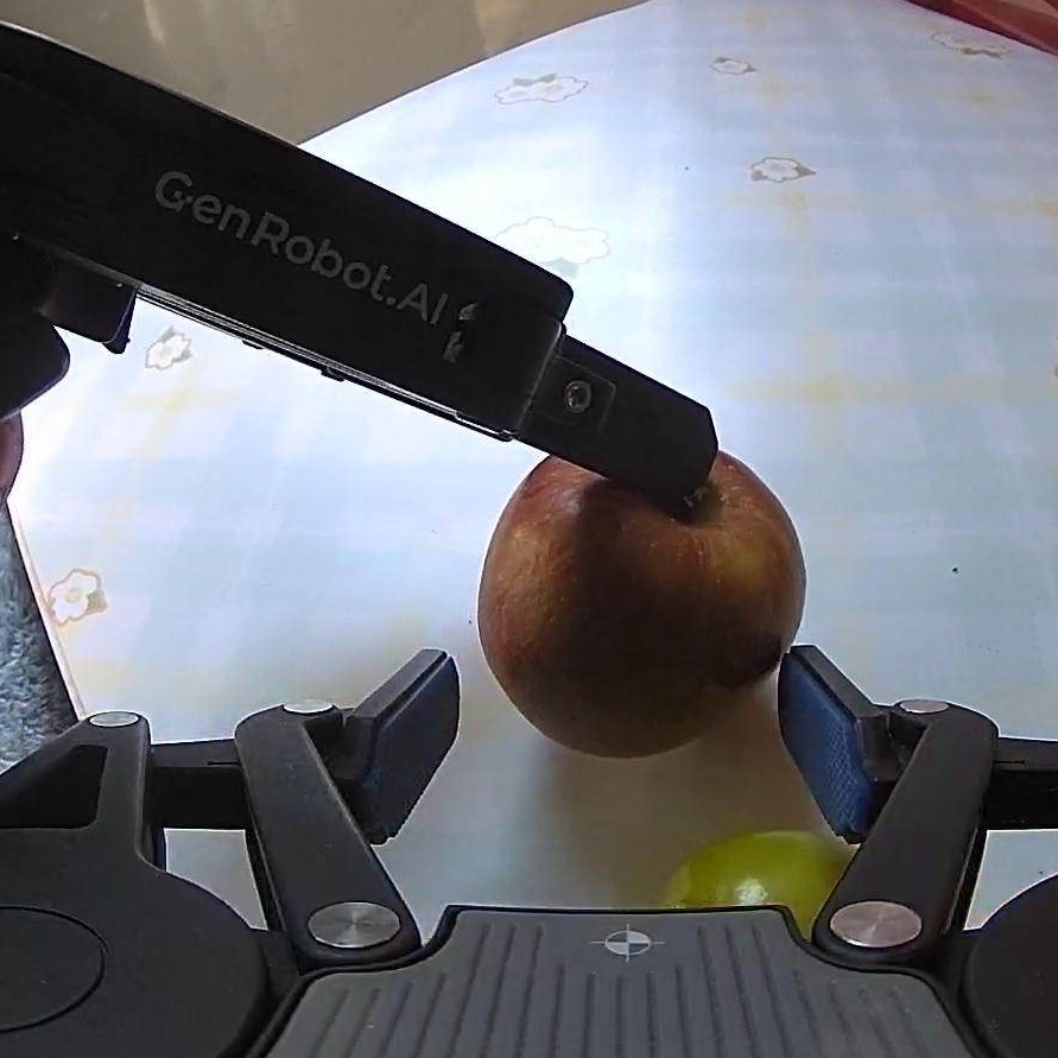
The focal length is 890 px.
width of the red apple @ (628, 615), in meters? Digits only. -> 0.052
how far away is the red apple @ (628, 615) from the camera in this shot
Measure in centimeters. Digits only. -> 12.7
